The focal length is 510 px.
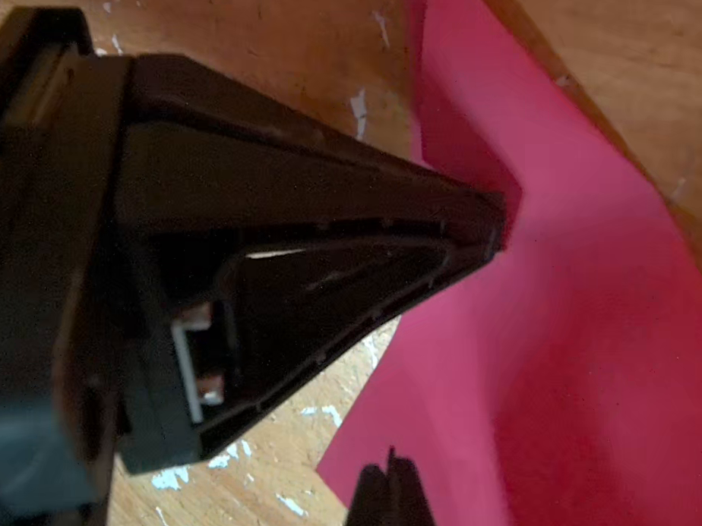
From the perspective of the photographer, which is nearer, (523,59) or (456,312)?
(523,59)

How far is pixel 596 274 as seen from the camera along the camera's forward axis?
0.111 m

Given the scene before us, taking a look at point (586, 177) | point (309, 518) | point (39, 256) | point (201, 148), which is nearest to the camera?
point (39, 256)

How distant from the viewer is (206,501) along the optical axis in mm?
230

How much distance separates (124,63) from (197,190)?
29 mm

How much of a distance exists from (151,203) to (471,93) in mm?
76

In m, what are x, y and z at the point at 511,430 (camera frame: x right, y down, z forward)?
(0.042, 0.040, 0.134)

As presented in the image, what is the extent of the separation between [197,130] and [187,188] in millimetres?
17

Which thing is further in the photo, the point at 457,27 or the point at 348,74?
the point at 348,74

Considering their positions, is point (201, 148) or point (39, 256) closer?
point (39, 256)

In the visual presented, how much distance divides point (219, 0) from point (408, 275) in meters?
0.104

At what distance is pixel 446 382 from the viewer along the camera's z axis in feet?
0.472

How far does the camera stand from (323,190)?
89 millimetres

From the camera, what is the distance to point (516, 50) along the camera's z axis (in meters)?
0.108

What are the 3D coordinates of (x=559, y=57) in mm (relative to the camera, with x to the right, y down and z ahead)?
(46, -42, 105)

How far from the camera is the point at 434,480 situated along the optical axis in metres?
0.154

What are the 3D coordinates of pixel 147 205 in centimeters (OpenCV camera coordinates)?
(-2.9, -0.8, 7.6)

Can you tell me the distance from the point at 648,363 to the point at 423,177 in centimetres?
6.2

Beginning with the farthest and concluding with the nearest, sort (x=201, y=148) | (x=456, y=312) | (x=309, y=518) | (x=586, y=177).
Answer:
(x=309, y=518) > (x=456, y=312) > (x=586, y=177) > (x=201, y=148)

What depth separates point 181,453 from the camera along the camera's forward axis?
0.341ft

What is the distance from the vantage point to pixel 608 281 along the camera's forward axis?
11.0 centimetres

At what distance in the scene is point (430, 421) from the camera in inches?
5.92

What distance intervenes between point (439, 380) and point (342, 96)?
79 millimetres
